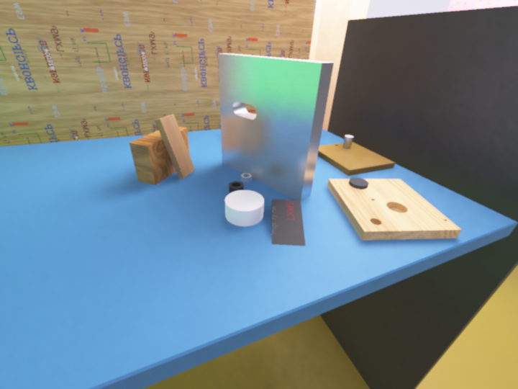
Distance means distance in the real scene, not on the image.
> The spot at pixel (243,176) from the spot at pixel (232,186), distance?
3.8 cm
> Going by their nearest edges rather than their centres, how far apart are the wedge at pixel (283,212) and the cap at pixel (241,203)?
1.2 cm
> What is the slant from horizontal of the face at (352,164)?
0 degrees
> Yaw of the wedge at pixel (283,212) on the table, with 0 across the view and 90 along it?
88 degrees
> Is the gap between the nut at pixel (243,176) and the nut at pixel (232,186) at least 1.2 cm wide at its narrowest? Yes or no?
yes
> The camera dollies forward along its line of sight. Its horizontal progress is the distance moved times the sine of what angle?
59 degrees
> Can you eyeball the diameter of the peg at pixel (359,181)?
3.4 cm
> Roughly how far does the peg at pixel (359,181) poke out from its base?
0.7 cm
